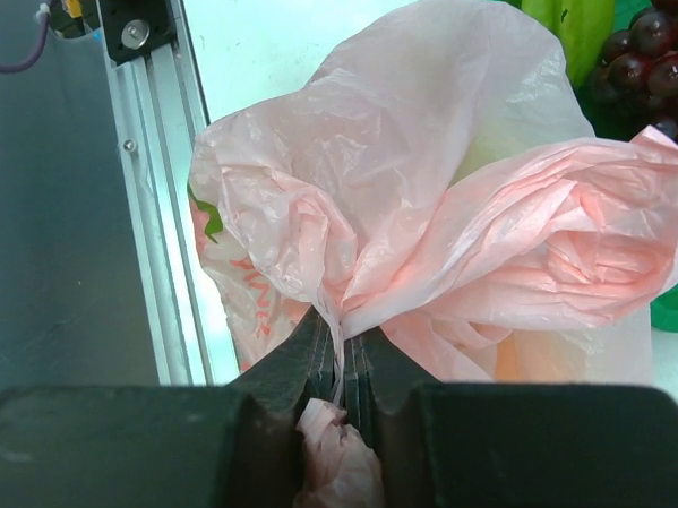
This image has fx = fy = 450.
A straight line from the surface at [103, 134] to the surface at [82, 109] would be 0.041 metres long.
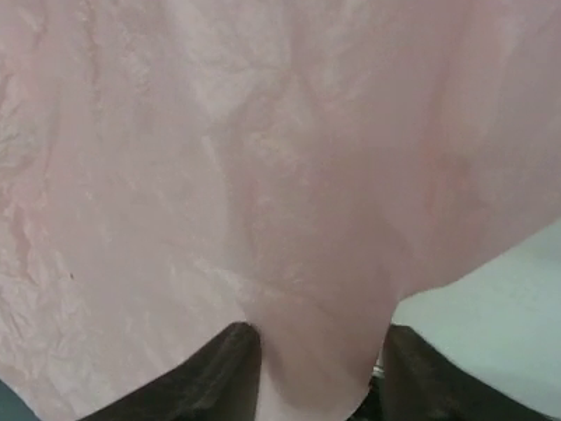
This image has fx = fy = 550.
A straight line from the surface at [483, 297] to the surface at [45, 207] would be 0.218 metres long.
